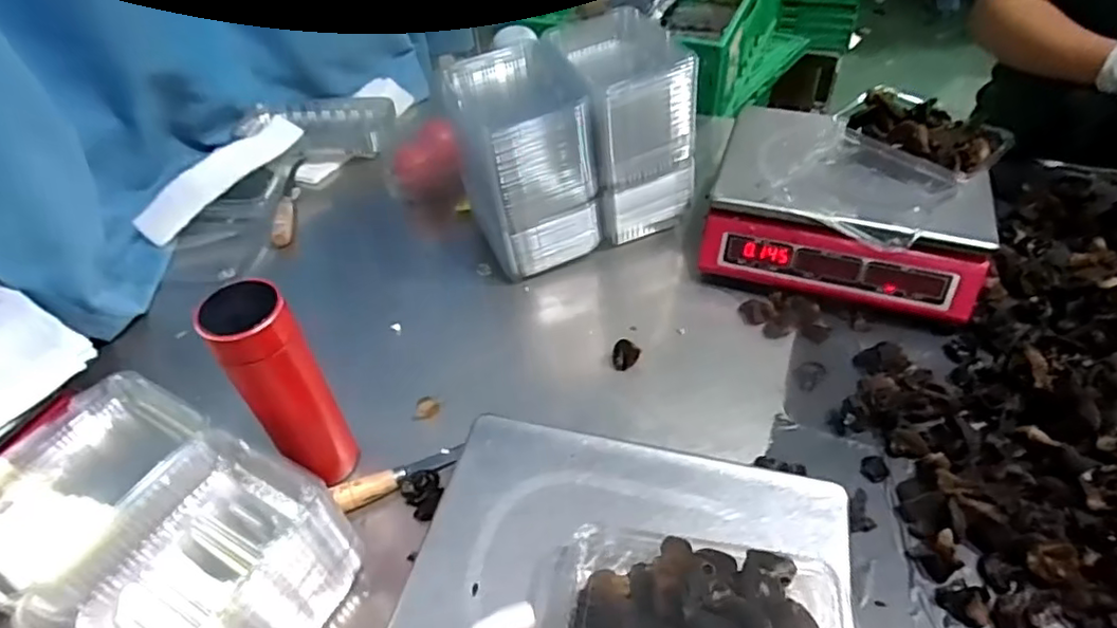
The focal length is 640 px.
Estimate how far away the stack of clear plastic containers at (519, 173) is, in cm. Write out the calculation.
Endpoints: (500, 47), (557, 267)
Physical span ≈ 28.4 cm
Span in the image = √((557 - 500)² + (267 - 47)²) = 227 px
Distance = focal length × physical span / span in the image = 640 × 28.4 / 227 = 80.1 cm
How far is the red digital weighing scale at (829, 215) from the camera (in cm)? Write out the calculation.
Endpoints: (711, 186), (998, 241)
Physical span ≈ 34.2 cm
Span in the image = √((998 - 711)² + (241 - 186)²) = 292 px
Distance = focal length × physical span / span in the image = 640 × 34.2 / 292 = 75.0 cm
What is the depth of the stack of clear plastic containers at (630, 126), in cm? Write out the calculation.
Endpoints: (608, 10), (675, 224)
Physical span ≈ 29.1 cm
Span in the image = √((675 - 608)² + (224 - 10)²) = 224 px
Distance = focal length × physical span / span in the image = 640 × 29.1 / 224 = 83.1 cm
